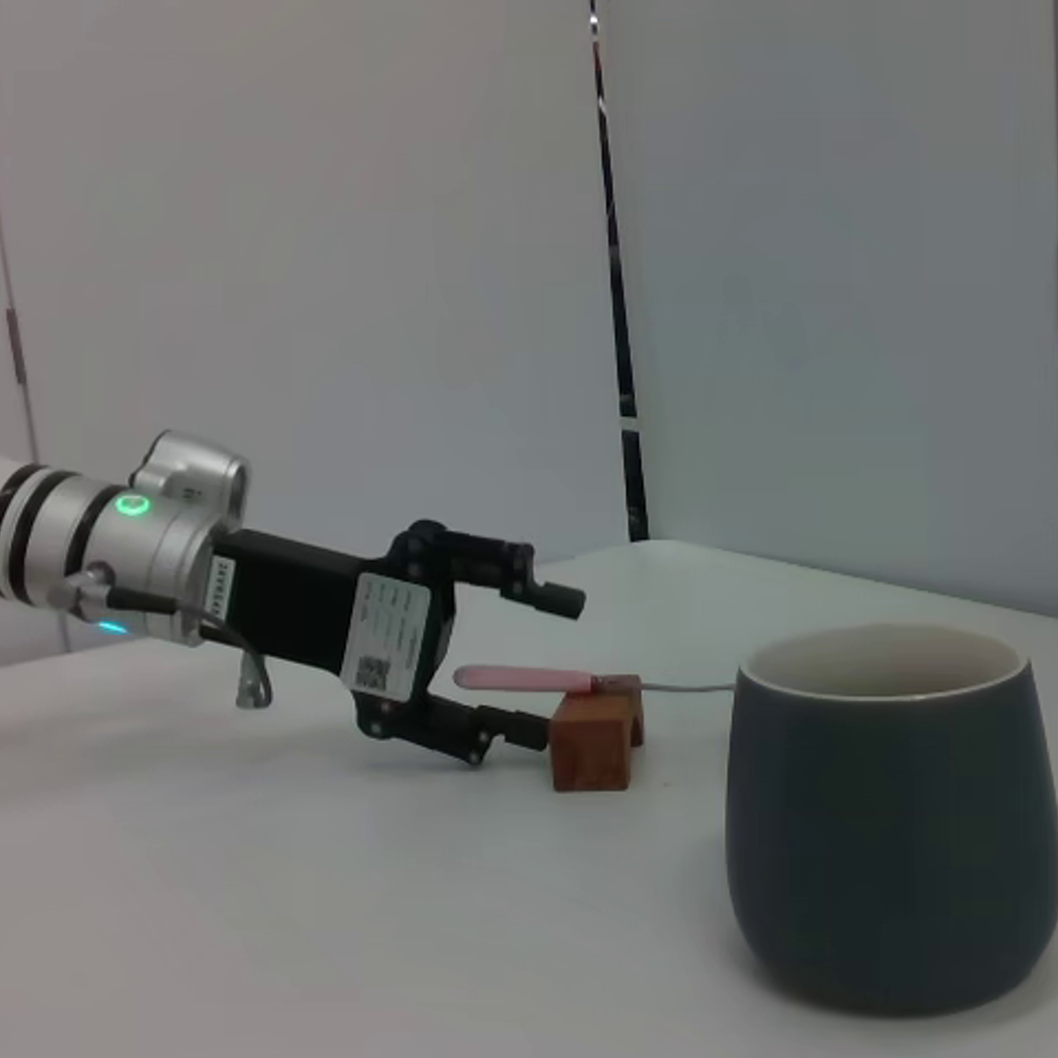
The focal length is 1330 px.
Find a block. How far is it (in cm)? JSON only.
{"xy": [589, 732], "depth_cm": 55.3}
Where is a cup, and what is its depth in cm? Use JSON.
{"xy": [893, 838], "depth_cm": 35.4}
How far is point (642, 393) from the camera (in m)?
1.079
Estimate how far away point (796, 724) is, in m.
0.358
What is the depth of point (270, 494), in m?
0.935
